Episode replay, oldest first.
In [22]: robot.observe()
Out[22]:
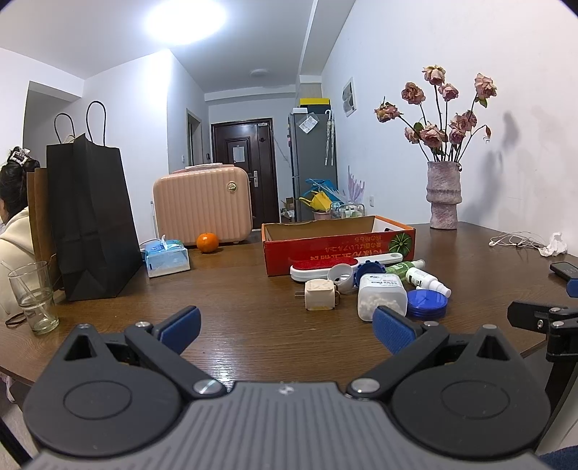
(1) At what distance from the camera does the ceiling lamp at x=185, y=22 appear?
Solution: 1988 mm
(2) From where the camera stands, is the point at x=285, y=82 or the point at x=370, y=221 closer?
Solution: the point at x=370, y=221
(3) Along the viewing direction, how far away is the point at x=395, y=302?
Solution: 323 mm
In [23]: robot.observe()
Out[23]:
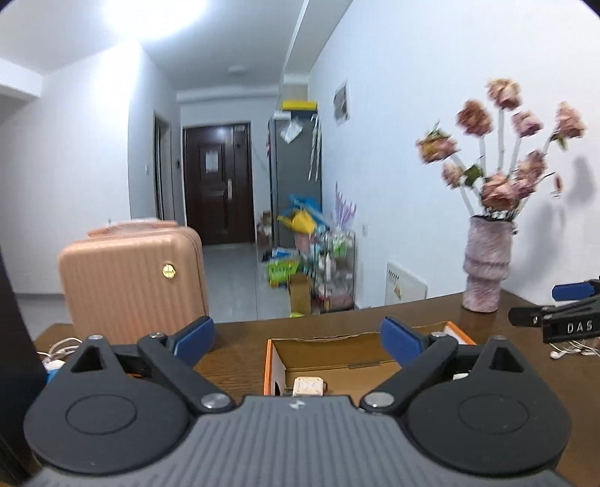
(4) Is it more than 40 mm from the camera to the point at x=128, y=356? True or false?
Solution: true
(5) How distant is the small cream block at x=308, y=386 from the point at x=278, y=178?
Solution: 2845 mm
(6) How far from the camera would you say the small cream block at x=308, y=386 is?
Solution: 379 mm
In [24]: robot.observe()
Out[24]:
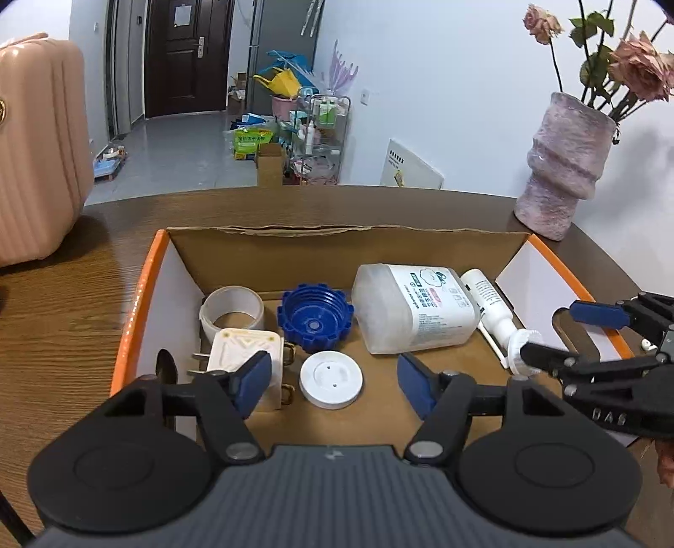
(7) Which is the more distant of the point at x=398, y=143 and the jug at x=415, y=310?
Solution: the point at x=398, y=143
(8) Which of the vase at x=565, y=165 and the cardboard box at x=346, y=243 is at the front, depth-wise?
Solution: the cardboard box
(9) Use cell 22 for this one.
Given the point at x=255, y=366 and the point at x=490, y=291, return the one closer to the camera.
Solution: the point at x=255, y=366
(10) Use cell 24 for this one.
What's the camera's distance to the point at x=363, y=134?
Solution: 1579 mm
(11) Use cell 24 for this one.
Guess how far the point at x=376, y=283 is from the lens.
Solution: 217 mm
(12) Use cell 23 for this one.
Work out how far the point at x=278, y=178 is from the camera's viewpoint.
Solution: 3031 mm
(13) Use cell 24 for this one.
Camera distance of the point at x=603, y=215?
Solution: 487 mm
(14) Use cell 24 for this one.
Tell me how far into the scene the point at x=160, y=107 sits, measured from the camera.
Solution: 3393 mm
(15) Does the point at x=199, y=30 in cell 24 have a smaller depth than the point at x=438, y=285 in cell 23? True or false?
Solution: false
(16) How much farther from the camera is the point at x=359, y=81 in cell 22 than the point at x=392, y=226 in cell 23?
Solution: 476 mm
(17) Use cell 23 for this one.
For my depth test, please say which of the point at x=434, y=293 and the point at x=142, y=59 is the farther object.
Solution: the point at x=142, y=59
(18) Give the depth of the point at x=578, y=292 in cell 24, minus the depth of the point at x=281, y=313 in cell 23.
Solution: -2142 mm
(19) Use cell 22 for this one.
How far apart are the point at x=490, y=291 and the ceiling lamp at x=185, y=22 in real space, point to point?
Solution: 3221 mm
